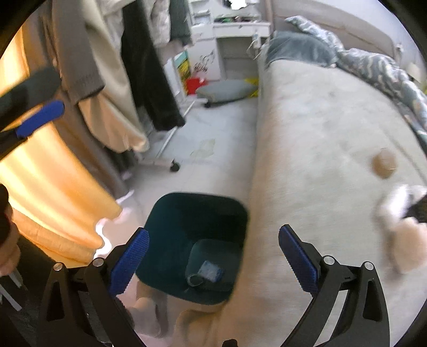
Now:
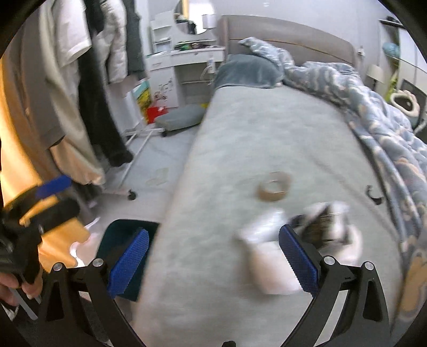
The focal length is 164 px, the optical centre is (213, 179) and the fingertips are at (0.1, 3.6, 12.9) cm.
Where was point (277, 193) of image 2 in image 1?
[391, 170]
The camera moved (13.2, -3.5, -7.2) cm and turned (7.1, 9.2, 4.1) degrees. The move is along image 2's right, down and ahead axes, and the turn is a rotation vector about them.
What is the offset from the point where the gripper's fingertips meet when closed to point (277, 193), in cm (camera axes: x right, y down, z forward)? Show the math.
Same point in image 1: (391, 170)
Lens distortion: too large to triangulate
Depth ≈ 23.9 cm
Right of the camera ≈ 9.9 cm
Down from the camera ≈ 2.2 cm
From the fingertips = (right, down, depth) - fingertips = (9.9, 2.2, 23.9) - (0.1, 3.6, 12.9) = (9.8, -1.4, 11.0) cm
Between the fingers? no
